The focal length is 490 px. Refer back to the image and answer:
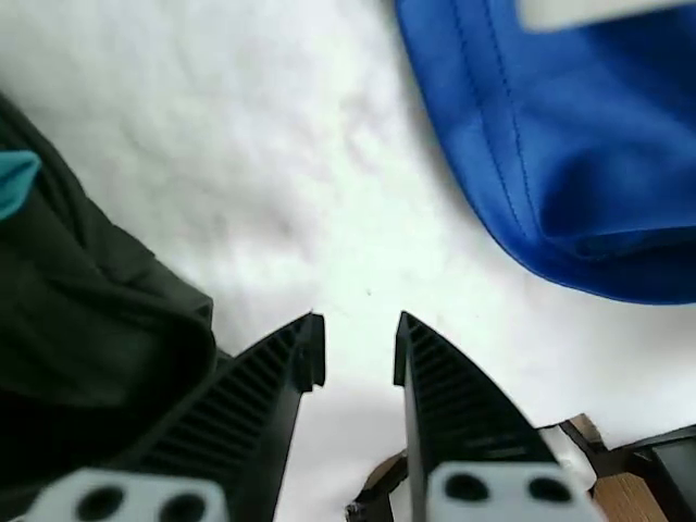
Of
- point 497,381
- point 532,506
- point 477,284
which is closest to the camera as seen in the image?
point 532,506

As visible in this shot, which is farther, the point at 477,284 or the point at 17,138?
the point at 477,284

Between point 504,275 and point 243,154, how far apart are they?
0.095 m

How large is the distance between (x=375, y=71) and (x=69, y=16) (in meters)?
0.063

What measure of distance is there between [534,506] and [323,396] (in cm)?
13.2

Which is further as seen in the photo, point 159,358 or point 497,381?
point 497,381

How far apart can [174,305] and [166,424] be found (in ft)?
0.114

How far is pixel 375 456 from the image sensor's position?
0.236 meters

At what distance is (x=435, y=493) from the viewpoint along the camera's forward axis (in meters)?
0.072

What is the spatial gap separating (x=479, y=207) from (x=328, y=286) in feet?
0.171

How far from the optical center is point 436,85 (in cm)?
11.4

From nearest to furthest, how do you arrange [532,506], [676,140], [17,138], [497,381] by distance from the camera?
[532,506] → [17,138] → [676,140] → [497,381]

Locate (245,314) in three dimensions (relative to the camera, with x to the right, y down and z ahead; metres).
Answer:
(-0.033, 0.017, 0.158)

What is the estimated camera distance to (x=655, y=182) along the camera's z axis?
5.25 inches

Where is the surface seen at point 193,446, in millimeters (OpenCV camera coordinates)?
(-27, 32, 85)

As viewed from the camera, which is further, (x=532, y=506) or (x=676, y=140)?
(x=676, y=140)

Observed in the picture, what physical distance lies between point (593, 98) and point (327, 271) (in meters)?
0.085

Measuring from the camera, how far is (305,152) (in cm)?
12.3

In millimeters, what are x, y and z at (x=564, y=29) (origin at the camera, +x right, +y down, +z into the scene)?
(49, -52, 110)

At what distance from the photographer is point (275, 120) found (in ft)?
0.381

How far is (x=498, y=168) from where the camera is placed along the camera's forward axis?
0.131 meters

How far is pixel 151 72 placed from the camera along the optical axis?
4.11 inches

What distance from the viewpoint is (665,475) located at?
27.6 cm
